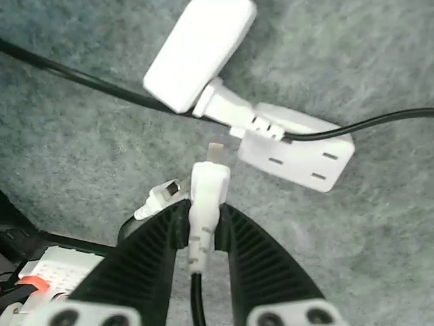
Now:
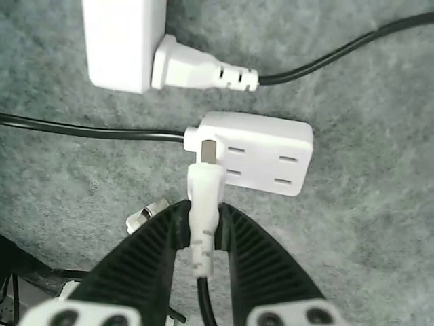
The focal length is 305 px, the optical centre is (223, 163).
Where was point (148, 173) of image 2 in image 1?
[181, 149]
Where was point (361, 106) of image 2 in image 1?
[397, 125]
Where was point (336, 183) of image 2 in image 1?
[353, 190]
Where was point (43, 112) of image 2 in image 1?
[96, 67]
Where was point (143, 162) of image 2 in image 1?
[180, 137]
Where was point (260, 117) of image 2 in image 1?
[307, 116]
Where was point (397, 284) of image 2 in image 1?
[374, 292]
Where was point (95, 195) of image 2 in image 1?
[117, 160]
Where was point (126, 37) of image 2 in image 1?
[236, 14]
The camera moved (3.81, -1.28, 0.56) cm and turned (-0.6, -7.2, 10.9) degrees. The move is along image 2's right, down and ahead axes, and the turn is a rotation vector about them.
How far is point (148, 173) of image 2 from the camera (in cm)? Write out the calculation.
In image 1: (181, 149)
Lens distortion: small
With the camera's turn undone = (181, 149) rotated by (0.6, 7.2, -10.9) degrees = (217, 150)
Disparity in x = 217 − 148 = 69 px
Pixels from centre = 217 − 223 = -6 px
Depth = (focal length × move right − pixels from centre × move ahead) / disparity = (305 × 3.81 − (-6) × 0.56) / 69 = (1162.05 − (-3.36)) / 69 = 1165.41 / 69 = 16.9 cm
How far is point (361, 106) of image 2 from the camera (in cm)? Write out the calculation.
In image 1: (397, 125)
Lens distortion: small
With the camera's turn undone = (397, 125) rotated by (0.6, 7.2, -10.9) degrees = (440, 80)
Disparity in x = 440 − 361 = 79 px
Pixels from centre = 440 − 223 = 217 px
Depth = (focal length × move right − pixels from centre × move ahead) / disparity = (305 × 3.81 − 217 × 0.56) / 79 = (1162.05 − 121.52) / 79 = 1040.53 / 79 = 13.2 cm
